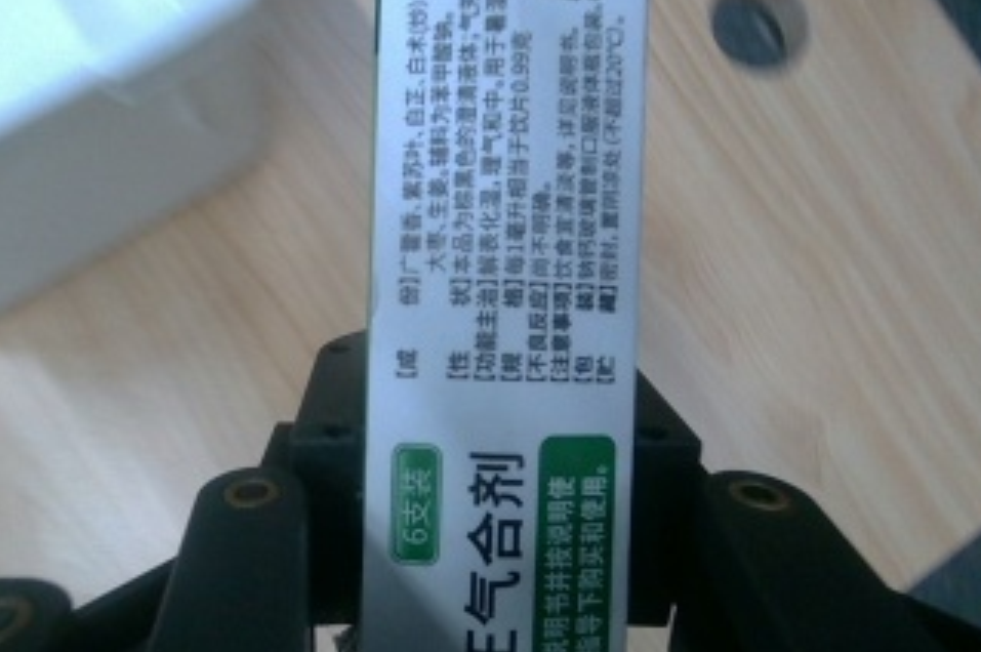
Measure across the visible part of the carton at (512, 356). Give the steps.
Real size ≈ 2.9 cm
Edges: (370, 353), (635, 360)
Size in pixels = sqrt((635 - 370)^2 + (360 - 353)^2) = 265 px
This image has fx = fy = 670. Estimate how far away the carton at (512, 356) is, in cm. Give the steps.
Distance from the camera = focal length * real size / size in pixels = 670 * 2.9 / 265 = 7.3 cm
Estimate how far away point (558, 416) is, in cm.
7.2
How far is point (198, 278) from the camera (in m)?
0.279
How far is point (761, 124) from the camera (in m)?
0.310
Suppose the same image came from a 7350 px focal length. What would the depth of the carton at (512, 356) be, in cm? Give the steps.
Distance from the camera = focal length * real size / size in pixels = 7350 * 2.9 / 265 = 80.4 cm
